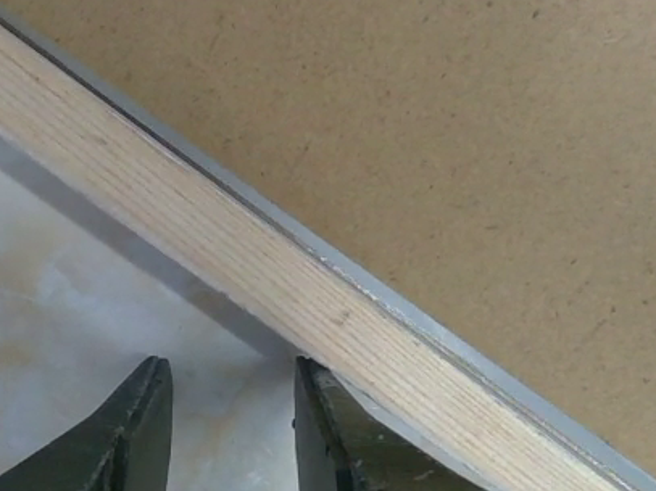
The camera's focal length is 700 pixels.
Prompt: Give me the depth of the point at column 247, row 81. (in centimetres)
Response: Roughly 13.3 cm.

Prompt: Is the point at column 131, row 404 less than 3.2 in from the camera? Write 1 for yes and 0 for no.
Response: 0

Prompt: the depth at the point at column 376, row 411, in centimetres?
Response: It's about 14.6 cm away.

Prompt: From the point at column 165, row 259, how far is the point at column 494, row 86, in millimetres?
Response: I get 73 mm.

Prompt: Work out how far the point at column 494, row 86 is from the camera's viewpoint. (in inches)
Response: That's 5.5 in.

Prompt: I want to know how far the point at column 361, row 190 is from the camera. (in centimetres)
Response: It's roughly 14.1 cm from the lens.

